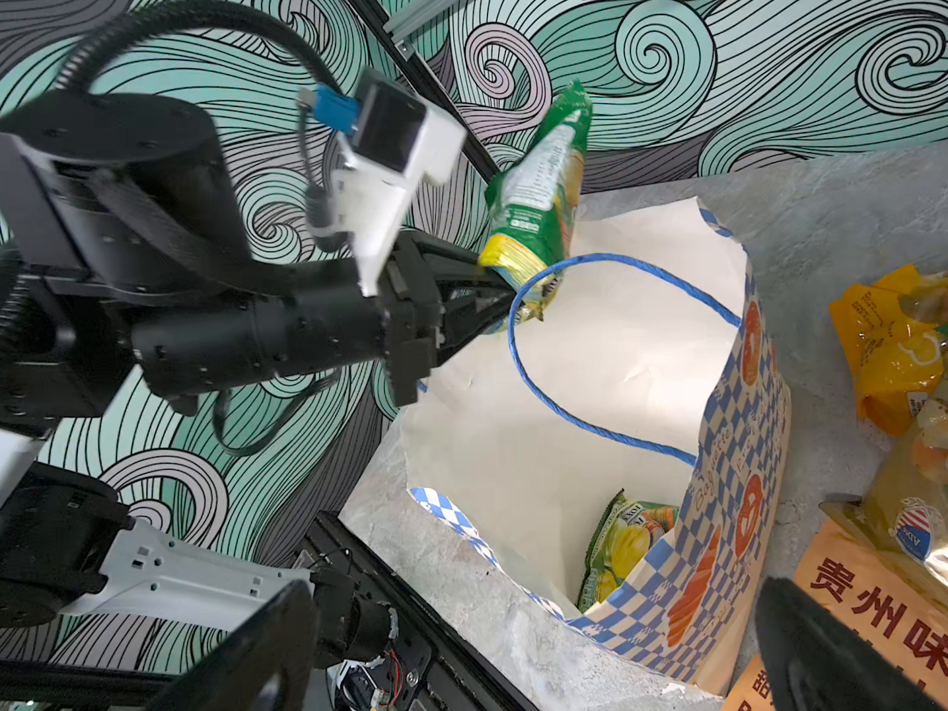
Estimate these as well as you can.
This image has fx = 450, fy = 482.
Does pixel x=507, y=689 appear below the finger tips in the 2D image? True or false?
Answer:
True.
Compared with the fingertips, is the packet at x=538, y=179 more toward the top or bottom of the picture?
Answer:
Top.
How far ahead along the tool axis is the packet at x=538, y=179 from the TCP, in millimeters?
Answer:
225mm.
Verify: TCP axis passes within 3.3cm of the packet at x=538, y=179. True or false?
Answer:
False.
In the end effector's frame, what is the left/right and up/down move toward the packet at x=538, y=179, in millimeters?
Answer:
6mm right, 52mm up.
